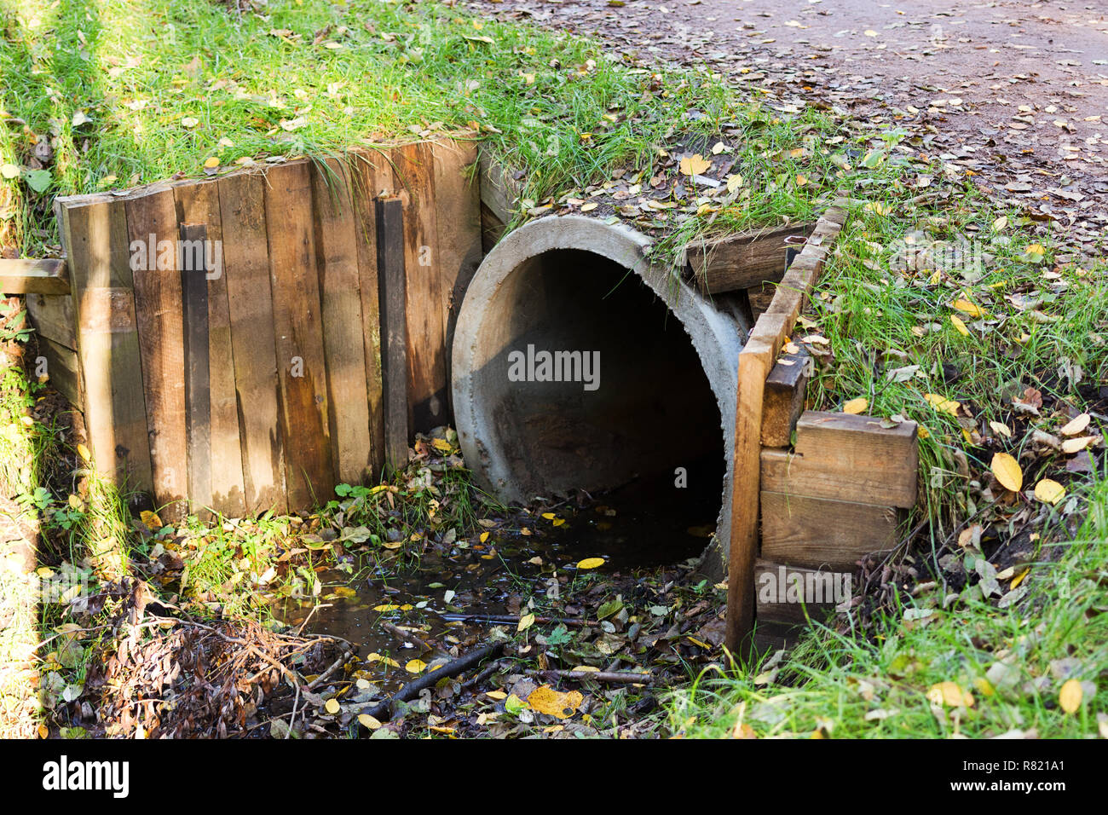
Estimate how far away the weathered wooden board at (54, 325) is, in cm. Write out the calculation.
Endpoints: (66, 294), (67, 347)
Physical size: about 24.0 cm
Apparent size = sqrt((67 - 66)^2 + (347 - 294)^2) = 53 px
Focal length: about 980 px
Distance = focal length * physical size / apparent size = 980 * 24.0 / 53 = 443.8 cm
